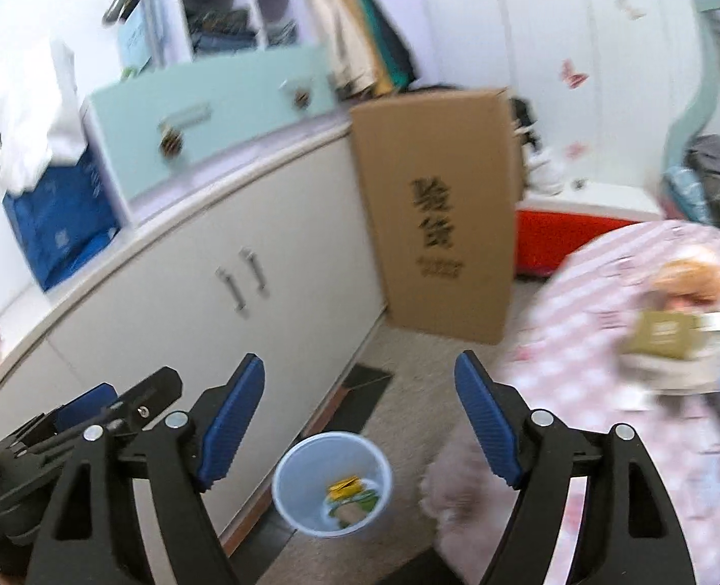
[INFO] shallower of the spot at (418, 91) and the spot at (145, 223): The spot at (145, 223).
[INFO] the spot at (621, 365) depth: 6.2 inches.
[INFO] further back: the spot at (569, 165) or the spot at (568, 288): The spot at (569, 165).
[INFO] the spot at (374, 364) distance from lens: 44.2 inches.
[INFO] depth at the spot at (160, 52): 17.2 inches.
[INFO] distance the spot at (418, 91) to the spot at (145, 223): 42.8 inches.
